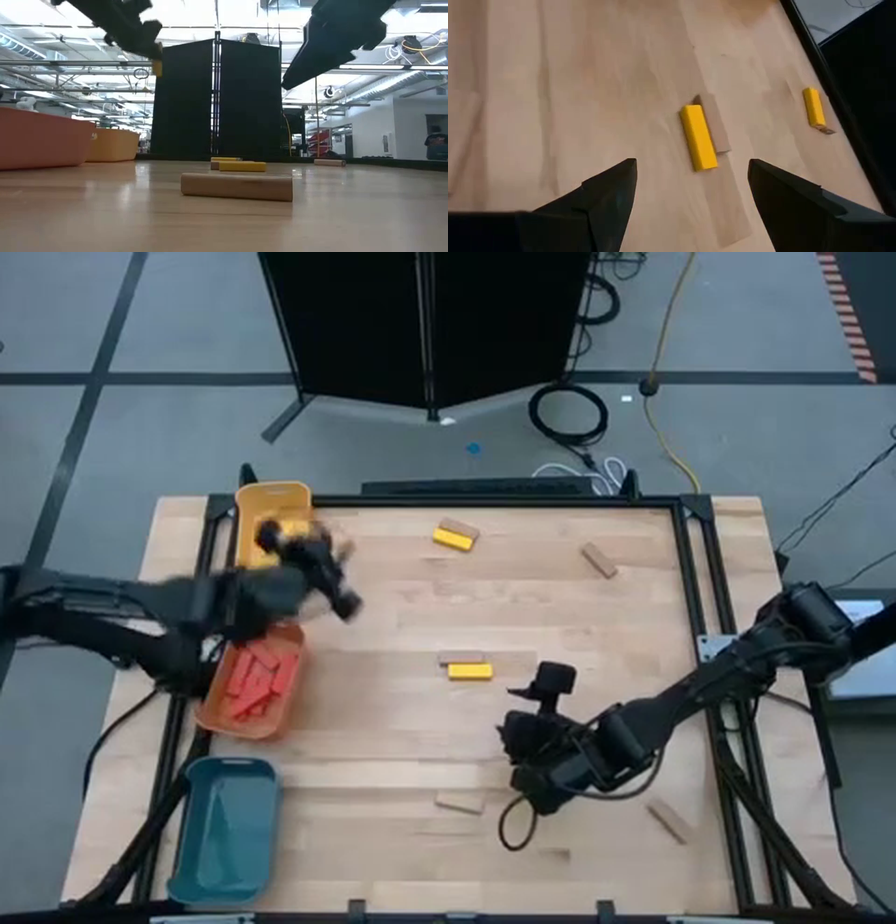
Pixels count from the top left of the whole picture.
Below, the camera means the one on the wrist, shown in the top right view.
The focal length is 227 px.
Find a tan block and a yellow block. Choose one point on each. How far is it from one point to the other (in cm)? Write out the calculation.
Tan block: pixel (715, 133), depth ≈ 26.6 cm
Yellow block: pixel (698, 137), depth ≈ 25.2 cm
Difference in the image plane ≈ 2.2 cm
Depth difference = 26.6 - 25.2 = 1.4 cm
Straight-line distance = √(difference in the image plane² + depth difference²) = √(2.2² + 1.4²) = 2.6 cm
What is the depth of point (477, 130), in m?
0.177
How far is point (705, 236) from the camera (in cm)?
22.8
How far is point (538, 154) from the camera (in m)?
0.189
